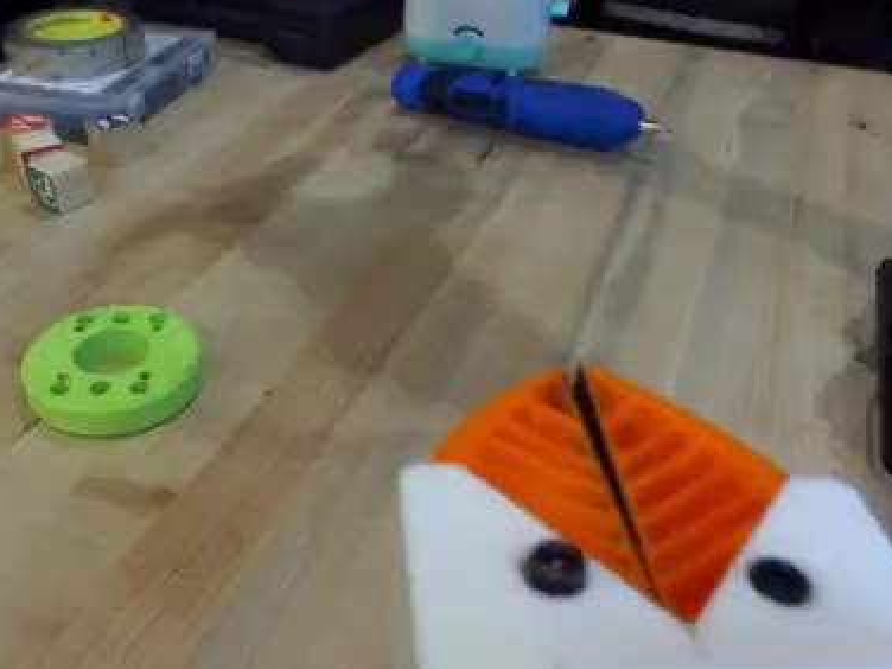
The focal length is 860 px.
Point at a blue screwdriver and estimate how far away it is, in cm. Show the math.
Location: (580, 115)
Endpoints: (396, 75), (660, 132)
Span in pixels = √((660 − 396)² + (132 − 75)²) = 270 px
Physical span ≈ 22.2 cm
Depth = focal length × physical span ÷ span in pixels = 860 × 22.2 ÷ 270 = 70.7 cm
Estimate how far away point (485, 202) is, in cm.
60.9
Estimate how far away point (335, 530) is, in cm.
37.2
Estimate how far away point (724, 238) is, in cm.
57.3
